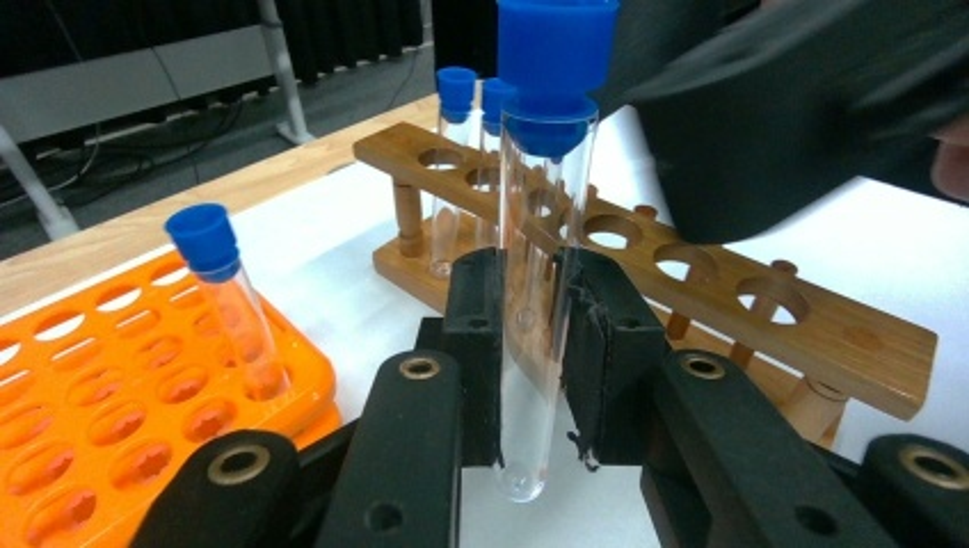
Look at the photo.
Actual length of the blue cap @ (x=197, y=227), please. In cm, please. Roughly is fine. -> 2
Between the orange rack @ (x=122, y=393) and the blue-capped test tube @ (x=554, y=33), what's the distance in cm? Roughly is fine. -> 20
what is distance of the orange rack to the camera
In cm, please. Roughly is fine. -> 18
